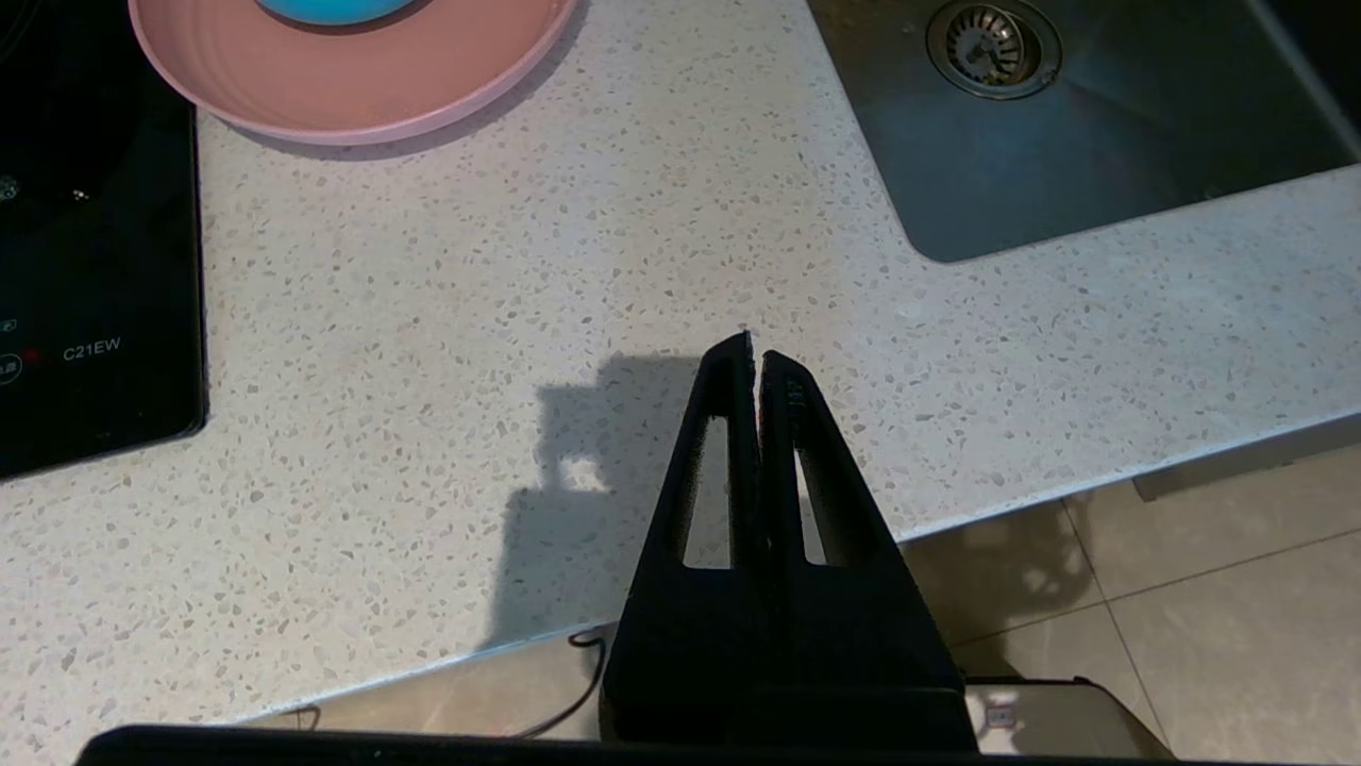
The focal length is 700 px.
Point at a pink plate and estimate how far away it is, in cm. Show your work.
Position in the image: (370, 83)
Opposite edges: (160, 72), (526, 72)
Span in the image = 526 - 160 = 366 px
Actual span ≈ 14.7 cm
Depth = focal length × actual span / span in the image = 700 × 14.7 / 366 = 28.1 cm
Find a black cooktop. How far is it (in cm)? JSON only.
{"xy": [101, 269], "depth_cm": 27.1}
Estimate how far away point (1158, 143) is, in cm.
30.2
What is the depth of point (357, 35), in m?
0.314
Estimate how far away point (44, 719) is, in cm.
22.3
